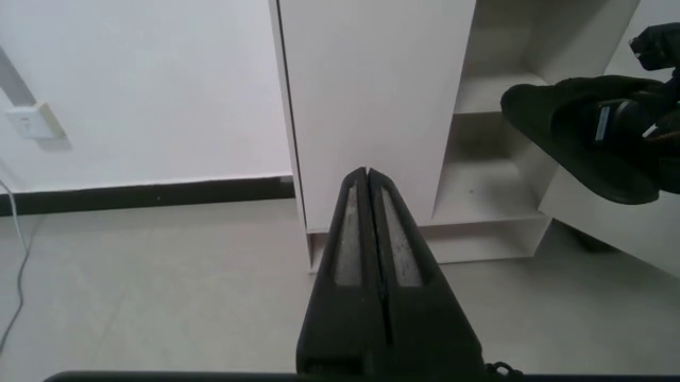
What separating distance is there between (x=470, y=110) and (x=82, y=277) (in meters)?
0.785

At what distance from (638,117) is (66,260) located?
0.945 metres

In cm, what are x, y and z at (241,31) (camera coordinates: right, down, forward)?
(-16.2, -28.9, 60.7)

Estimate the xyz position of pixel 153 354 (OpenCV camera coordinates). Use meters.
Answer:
(-0.302, 0.270, 0.577)

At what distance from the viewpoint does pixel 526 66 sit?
2.071 ft

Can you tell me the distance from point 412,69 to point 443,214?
0.285 metres

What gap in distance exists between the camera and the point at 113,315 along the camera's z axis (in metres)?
0.628

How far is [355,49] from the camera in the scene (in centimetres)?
40.5

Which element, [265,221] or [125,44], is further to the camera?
[265,221]

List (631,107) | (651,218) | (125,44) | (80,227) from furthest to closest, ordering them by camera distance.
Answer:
(80,227), (125,44), (651,218), (631,107)

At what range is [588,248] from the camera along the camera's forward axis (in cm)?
72.1

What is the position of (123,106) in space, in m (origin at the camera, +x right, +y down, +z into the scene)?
(-0.408, -0.172, 0.670)

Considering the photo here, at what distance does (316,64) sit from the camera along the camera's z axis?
1.348 ft

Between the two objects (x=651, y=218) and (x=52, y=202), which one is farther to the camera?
(x=52, y=202)

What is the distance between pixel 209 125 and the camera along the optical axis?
0.706 m

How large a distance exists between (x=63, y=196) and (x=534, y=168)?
39.04 inches

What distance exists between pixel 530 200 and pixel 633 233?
0.160 meters

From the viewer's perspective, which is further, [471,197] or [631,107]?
[471,197]

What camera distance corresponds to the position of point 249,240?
0.739 meters

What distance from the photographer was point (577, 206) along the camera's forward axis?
0.549 meters

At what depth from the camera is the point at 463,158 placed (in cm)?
72.2

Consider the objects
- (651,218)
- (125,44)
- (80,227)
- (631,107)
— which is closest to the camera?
(631,107)

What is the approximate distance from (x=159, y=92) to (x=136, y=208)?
0.297m
